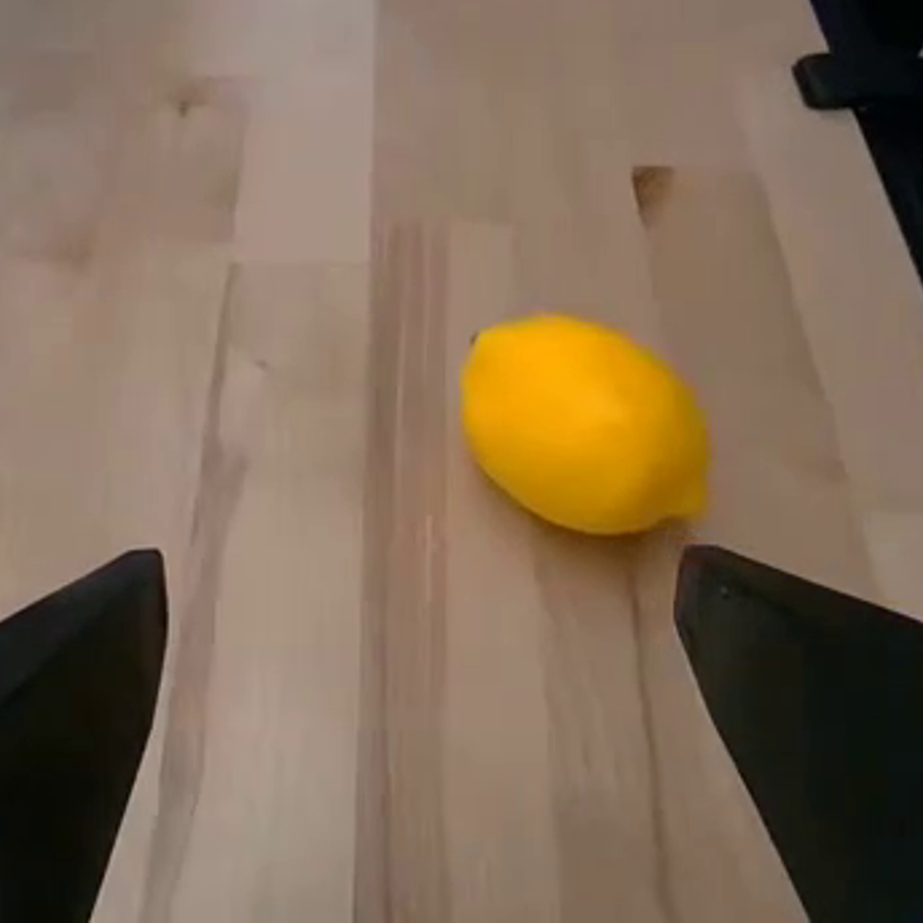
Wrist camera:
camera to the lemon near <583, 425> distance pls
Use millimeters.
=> Maybe 208 mm.
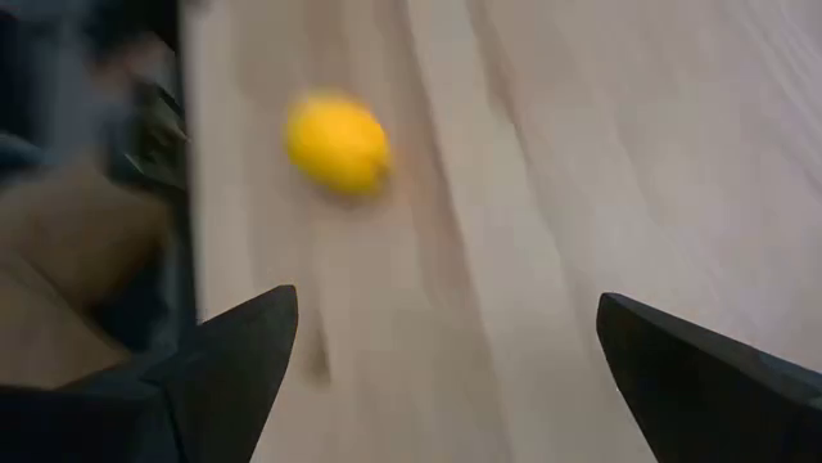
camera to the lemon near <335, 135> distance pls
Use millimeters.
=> Maybe 220 mm.
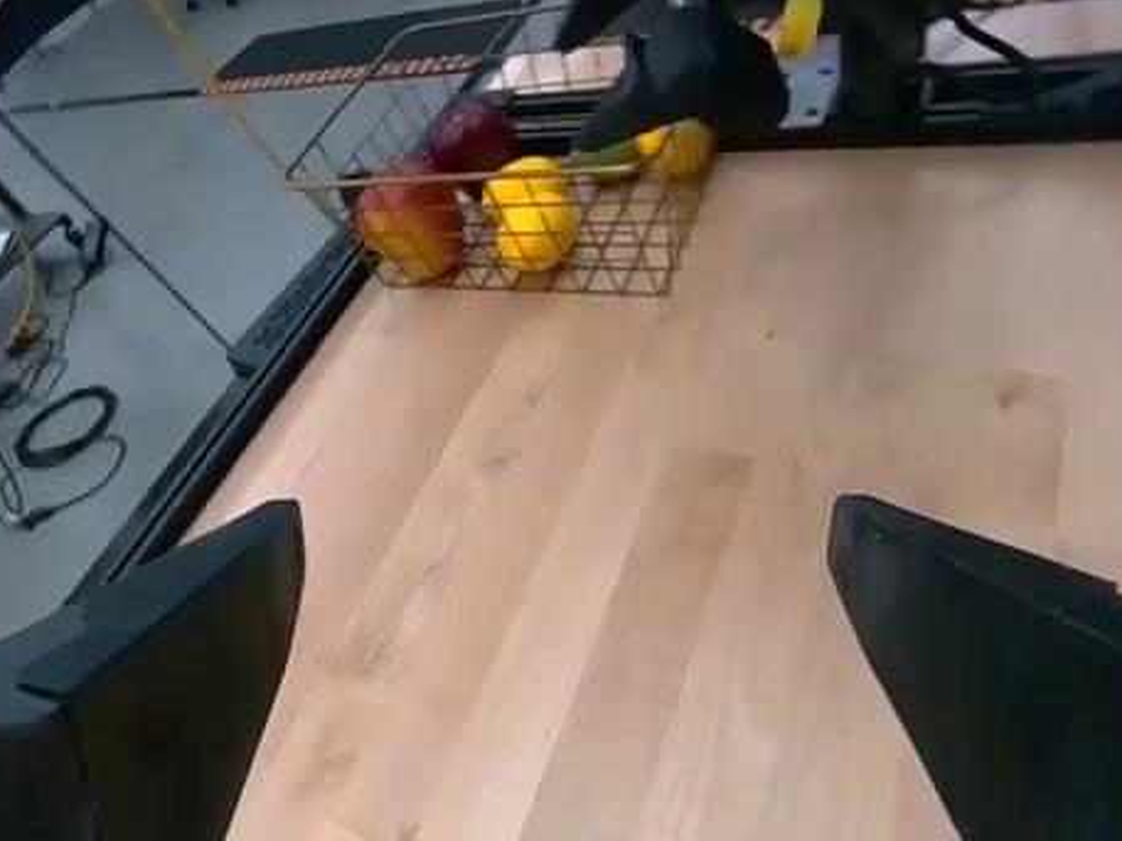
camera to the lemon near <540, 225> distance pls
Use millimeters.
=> Maybe 579 mm.
